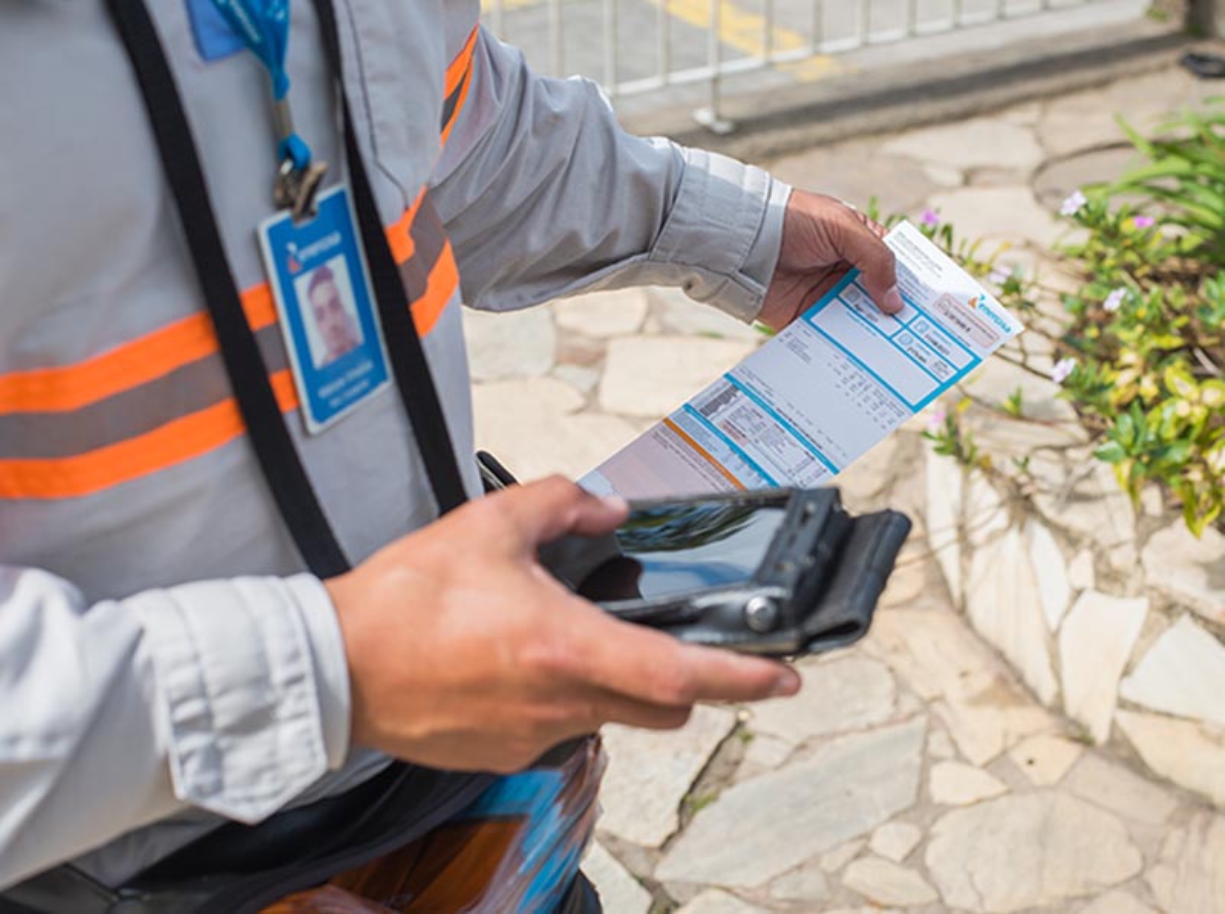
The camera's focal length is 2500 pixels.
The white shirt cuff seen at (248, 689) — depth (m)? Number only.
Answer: 0.921
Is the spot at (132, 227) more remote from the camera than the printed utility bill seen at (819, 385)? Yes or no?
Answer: no
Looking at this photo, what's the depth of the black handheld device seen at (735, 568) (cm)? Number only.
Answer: 102.1
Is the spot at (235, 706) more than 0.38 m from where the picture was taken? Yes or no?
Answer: yes
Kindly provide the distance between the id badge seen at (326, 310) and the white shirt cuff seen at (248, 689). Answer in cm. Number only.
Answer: 16.5
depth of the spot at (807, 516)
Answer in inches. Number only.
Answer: 40.8
